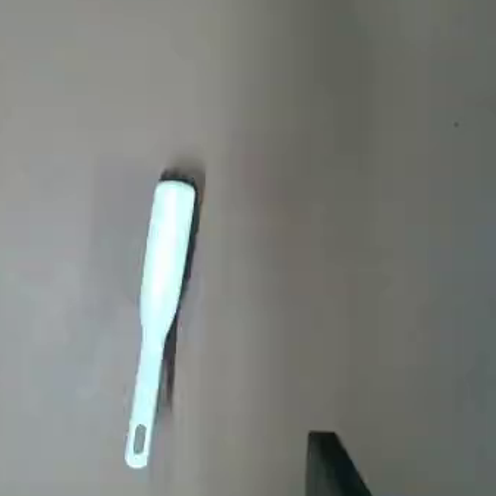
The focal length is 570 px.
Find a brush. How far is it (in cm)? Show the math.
Pixel: (159, 292)
Endpoints: (138, 469), (181, 168)
Size in the image = √((181 − 138)² + (469 − 168)²) = 304 px
Real size ≈ 30.0 cm
Depth = focal length × real size ÷ size in the image = 570 × 30.0 ÷ 304 = 56.2 cm
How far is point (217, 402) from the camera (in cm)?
62.0
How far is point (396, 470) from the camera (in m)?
0.627
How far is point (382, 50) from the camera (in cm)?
56.8
